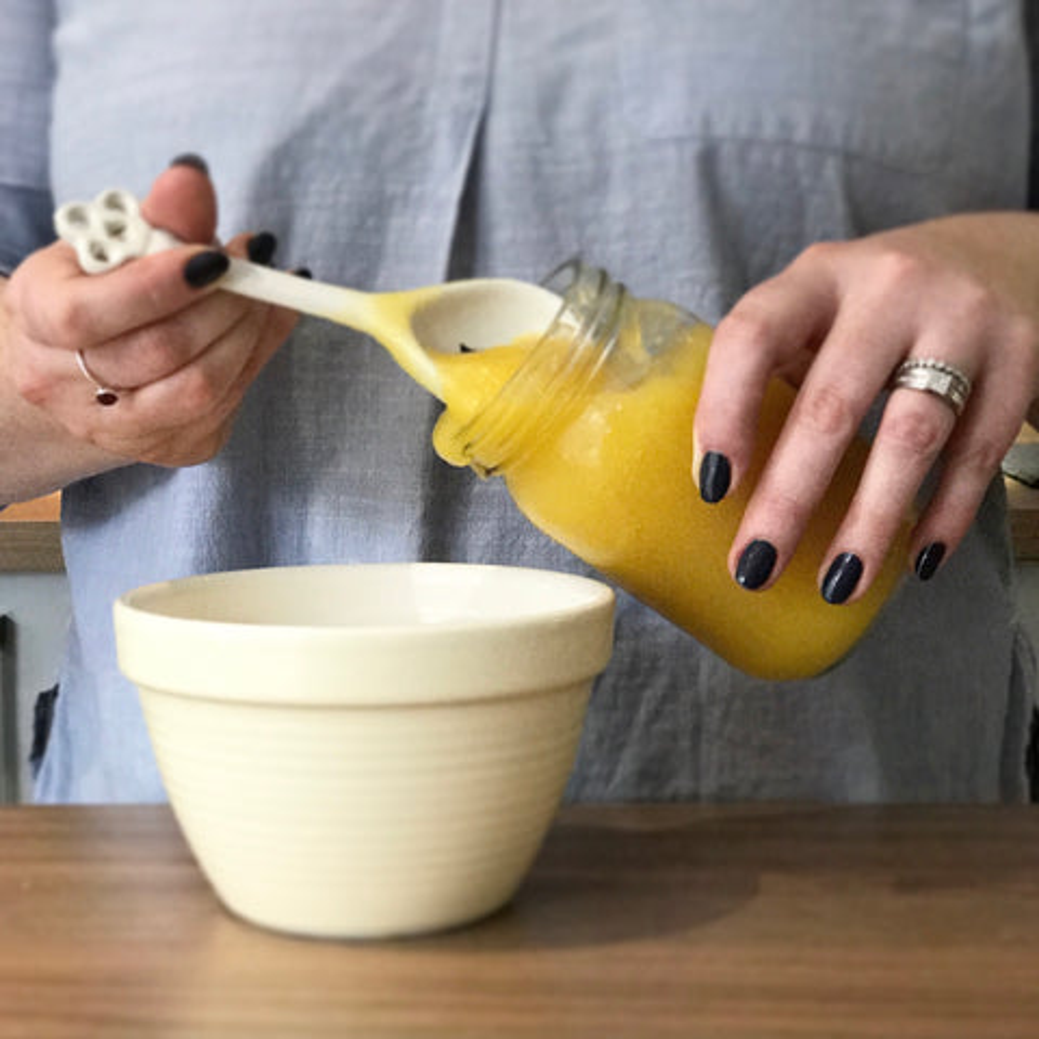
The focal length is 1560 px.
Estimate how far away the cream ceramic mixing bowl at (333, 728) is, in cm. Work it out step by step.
Edge pixels: (117, 650), (611, 650)
Actual span ~ 16.2 cm
Span in the image = 611 - 117 = 494 px
Distance from the camera = focal length * actual span / span in the image = 1560 * 16.2 / 494 = 51.2 cm
